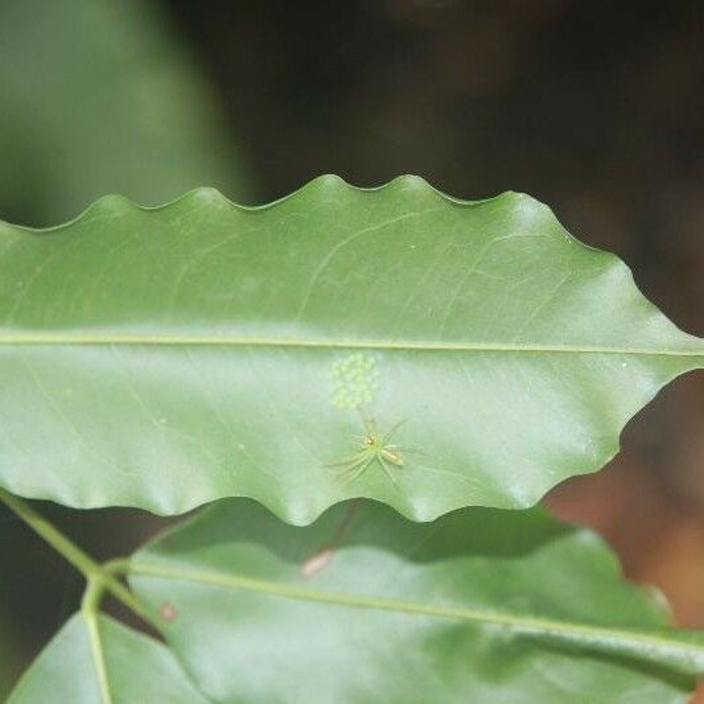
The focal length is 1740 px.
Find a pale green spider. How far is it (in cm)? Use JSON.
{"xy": [374, 453], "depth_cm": 27.9}
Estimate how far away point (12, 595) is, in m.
0.39
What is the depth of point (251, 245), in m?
0.28
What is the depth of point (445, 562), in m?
0.31
